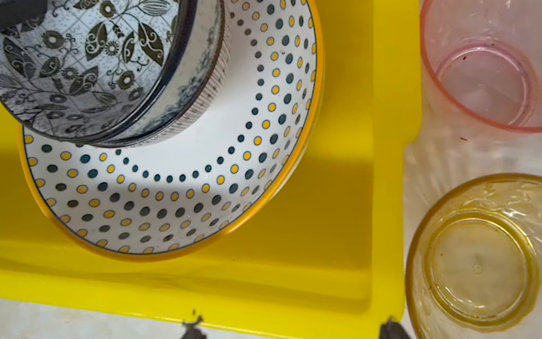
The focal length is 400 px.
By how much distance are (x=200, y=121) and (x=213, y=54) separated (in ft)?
0.233

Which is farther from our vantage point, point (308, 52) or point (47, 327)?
point (47, 327)

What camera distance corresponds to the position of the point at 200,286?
19.4cm

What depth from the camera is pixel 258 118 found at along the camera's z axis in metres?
0.247

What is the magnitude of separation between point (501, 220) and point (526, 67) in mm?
90

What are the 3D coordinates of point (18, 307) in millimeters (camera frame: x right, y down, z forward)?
(-190, 94, 328)

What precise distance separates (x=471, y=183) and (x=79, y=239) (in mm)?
207

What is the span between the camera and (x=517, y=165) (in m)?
0.235

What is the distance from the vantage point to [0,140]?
0.345 m

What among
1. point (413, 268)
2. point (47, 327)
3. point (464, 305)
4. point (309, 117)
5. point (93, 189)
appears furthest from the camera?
point (47, 327)

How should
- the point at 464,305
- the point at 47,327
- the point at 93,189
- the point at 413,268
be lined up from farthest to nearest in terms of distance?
the point at 47,327, the point at 93,189, the point at 464,305, the point at 413,268

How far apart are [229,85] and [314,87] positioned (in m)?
0.067

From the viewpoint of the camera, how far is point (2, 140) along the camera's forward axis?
13.58 inches

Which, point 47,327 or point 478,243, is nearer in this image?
point 478,243

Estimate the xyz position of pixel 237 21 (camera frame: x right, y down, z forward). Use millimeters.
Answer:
(-22, -94, 262)

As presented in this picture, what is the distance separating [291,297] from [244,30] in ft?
0.526

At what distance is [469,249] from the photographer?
0.777 feet

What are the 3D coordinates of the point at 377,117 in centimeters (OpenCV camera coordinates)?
(4.5, -2.1, 16.6)

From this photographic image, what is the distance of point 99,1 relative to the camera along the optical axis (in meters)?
0.222

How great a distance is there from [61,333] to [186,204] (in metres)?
0.148

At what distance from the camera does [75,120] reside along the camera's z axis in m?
0.206

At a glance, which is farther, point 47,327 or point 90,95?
point 47,327

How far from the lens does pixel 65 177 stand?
0.879 ft
